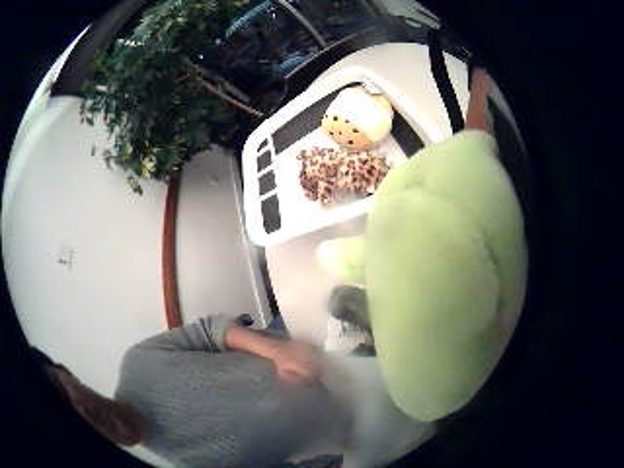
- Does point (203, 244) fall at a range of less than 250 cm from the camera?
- Yep
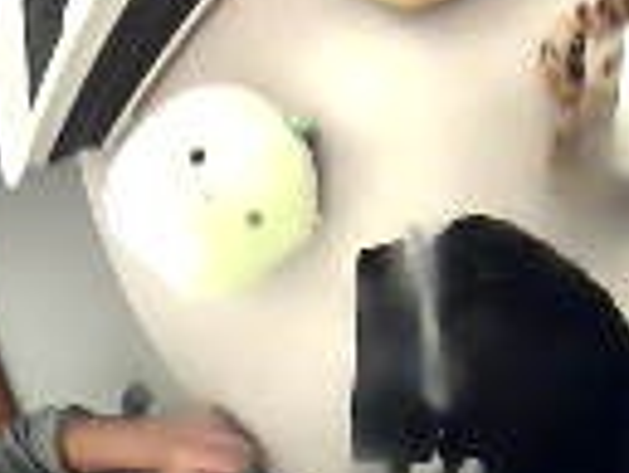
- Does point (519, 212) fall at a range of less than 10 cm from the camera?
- Nope
